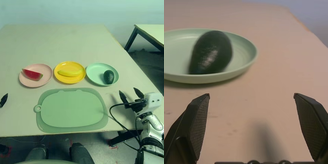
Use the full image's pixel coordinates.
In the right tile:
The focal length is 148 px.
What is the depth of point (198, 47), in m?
0.204
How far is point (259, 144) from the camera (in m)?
0.153
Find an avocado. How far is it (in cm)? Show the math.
Location: (211, 52)
Edges: (192, 52), (232, 52)
Size in the image = 232 - 192 = 40 px
True size ≈ 5.8 cm
Depth = focal length * true size / size in the image = 148 * 5.8 / 40 = 21.5 cm
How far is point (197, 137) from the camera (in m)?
0.092
